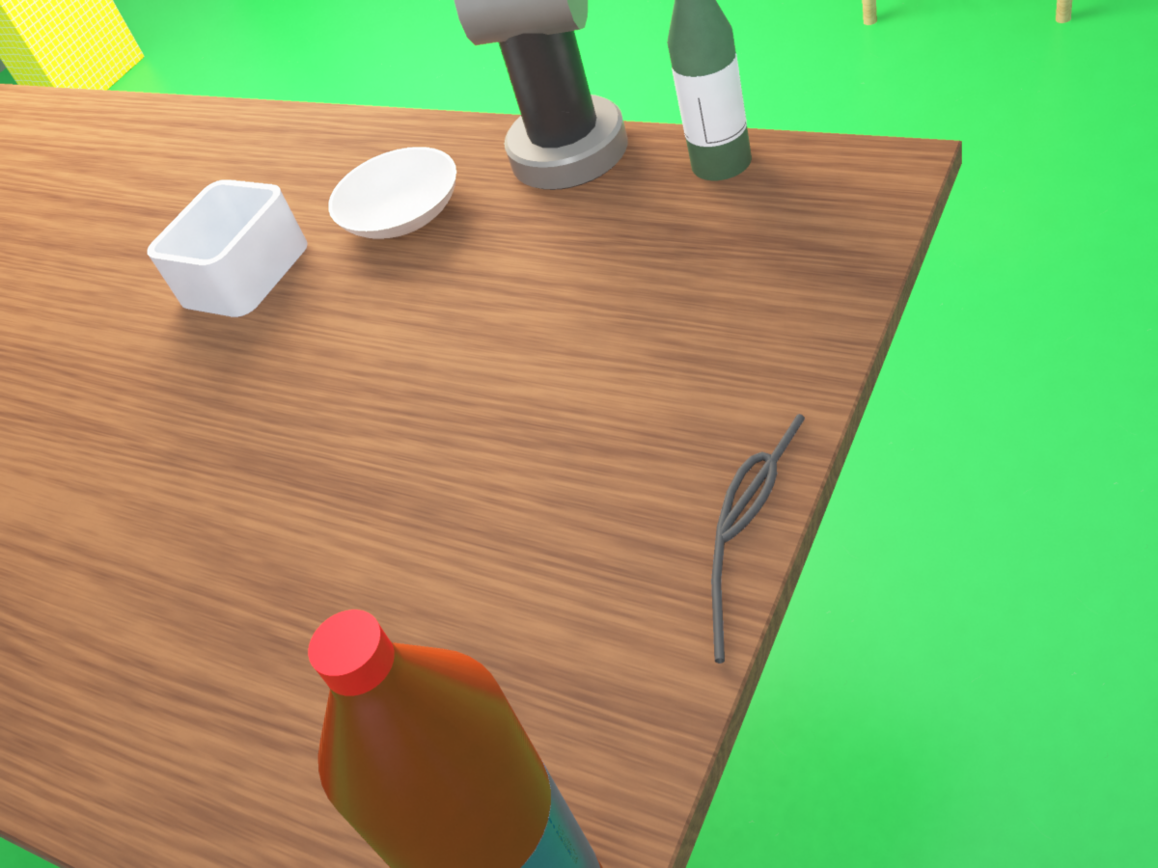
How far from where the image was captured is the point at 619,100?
243.2 cm

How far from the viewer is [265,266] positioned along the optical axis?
115.0 cm

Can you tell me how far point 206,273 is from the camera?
3.628ft

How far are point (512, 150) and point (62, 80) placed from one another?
7.455ft

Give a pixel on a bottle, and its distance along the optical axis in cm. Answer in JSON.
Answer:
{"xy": [433, 757], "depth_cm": 46.8}

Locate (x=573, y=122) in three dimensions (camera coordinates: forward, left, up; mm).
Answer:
(1134, 5, 311)

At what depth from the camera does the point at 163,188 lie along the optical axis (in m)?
1.354

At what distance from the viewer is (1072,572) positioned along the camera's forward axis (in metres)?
1.443

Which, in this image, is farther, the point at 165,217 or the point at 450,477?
the point at 165,217

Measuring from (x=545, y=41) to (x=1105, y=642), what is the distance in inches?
37.81

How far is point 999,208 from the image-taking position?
1.926 m

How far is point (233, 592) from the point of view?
0.900 meters

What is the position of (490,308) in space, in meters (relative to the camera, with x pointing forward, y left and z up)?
(1.060, 0.082, 0.118)

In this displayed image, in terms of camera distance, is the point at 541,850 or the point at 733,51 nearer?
the point at 541,850

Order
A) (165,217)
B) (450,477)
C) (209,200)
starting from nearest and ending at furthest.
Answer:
(450,477) → (209,200) → (165,217)

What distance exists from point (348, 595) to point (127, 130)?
0.897 metres

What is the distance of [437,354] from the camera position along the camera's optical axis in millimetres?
1034

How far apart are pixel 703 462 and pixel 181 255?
0.623 m

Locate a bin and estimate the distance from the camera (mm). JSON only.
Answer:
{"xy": [241, 260], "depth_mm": 1120}
